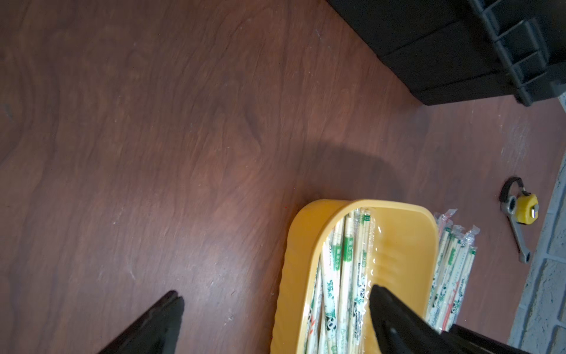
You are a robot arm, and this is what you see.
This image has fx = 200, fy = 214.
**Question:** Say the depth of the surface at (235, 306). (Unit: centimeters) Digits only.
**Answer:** 19.4

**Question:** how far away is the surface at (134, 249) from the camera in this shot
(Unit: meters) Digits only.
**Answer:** 0.154

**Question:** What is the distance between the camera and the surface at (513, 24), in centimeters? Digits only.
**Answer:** 13.9

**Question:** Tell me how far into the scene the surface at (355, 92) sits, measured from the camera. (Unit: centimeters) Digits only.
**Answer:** 22.4

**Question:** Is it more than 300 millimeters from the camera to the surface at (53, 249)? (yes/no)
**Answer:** no

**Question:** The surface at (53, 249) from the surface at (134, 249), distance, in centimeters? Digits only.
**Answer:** 4.6

